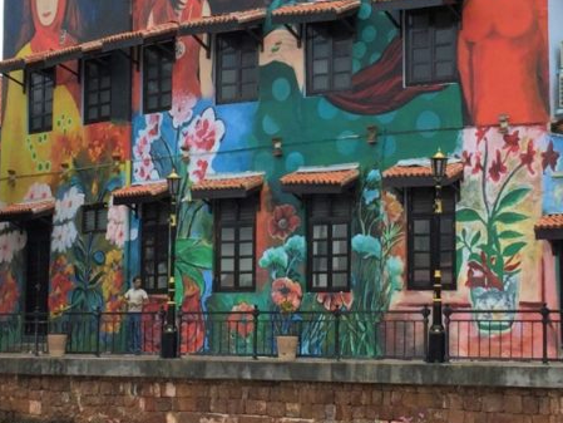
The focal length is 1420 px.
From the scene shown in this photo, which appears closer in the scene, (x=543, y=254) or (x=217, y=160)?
(x=543, y=254)

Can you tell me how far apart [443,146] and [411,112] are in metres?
0.96

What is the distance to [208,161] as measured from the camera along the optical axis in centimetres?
2976

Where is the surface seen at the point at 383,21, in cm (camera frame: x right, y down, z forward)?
(196, -366, 2746)

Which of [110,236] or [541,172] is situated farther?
[110,236]

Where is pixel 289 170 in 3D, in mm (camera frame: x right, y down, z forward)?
(150, -828, 28392)

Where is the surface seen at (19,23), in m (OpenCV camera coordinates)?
(-6.47, -4.64, 34.86)

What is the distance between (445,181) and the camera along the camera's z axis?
85.1 ft

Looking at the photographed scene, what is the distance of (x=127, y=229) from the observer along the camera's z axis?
31.0 m

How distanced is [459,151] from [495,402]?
6.05 meters

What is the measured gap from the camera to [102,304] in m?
31.1

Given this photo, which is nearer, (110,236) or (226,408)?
(226,408)

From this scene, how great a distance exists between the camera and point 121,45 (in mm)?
31007

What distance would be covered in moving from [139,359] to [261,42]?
23.9ft

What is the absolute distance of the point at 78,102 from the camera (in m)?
32.9

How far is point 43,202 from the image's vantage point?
33.0m

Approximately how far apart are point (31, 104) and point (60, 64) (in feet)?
5.15

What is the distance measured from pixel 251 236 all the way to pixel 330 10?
16.0 ft

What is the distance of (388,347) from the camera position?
26.4m

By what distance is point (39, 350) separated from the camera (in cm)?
3022

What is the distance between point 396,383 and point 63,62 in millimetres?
13701
